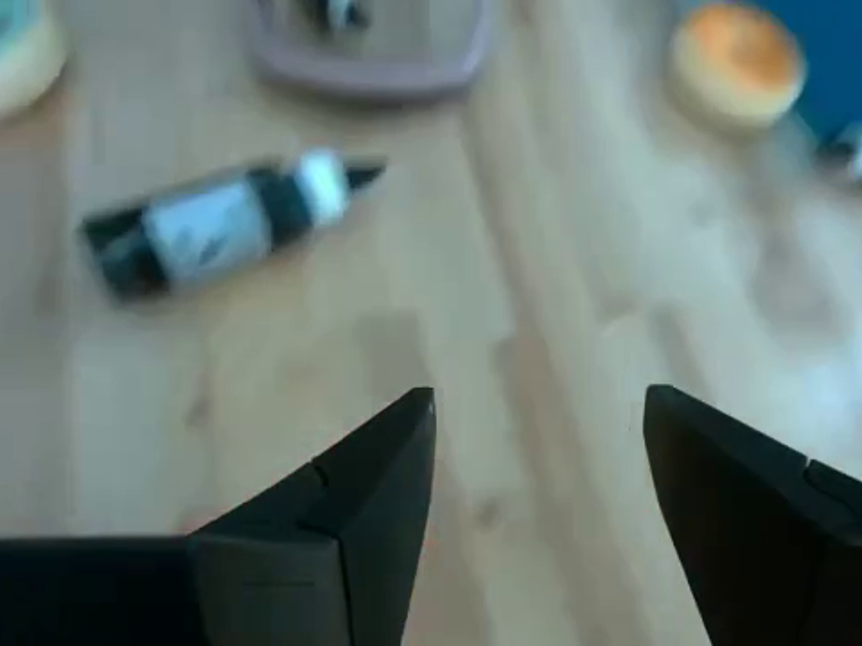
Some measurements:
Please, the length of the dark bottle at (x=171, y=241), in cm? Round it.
11 cm.
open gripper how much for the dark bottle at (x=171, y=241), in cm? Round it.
3 cm.
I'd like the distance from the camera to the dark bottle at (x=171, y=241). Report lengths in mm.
214 mm.
